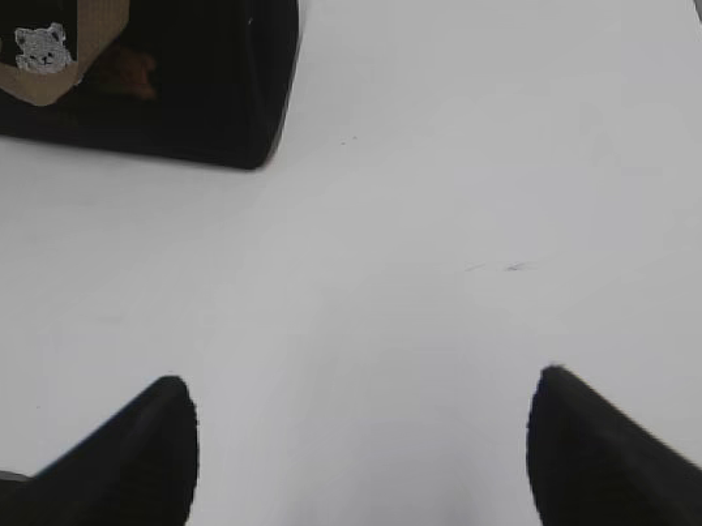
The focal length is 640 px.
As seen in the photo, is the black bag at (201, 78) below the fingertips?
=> no
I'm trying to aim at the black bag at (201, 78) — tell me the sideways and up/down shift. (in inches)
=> 3.4 to the left, 1.3 up
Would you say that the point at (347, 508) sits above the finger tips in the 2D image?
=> no
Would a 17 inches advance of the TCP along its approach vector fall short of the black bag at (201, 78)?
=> no
